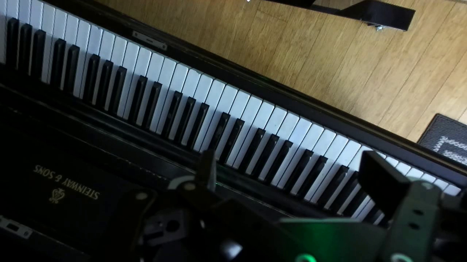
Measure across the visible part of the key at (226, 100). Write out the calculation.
Physical span ~ 4.9 cm
Edges: (222, 111), (232, 87)
Apparent span = sqrt((232 - 222)**2 + (111 - 87)**2) = 26 px
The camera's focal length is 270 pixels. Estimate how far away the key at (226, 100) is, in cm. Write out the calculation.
Depth = focal length * physical span / apparent span = 270 * 4.9 / 26 = 50.9 cm
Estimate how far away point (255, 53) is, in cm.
121.0
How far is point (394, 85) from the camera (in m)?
1.182
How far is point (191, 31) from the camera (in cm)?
123.1
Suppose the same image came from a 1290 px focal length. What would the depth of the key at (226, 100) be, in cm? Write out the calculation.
Depth = focal length * physical span / apparent span = 1290 * 4.9 / 26 = 243.1 cm
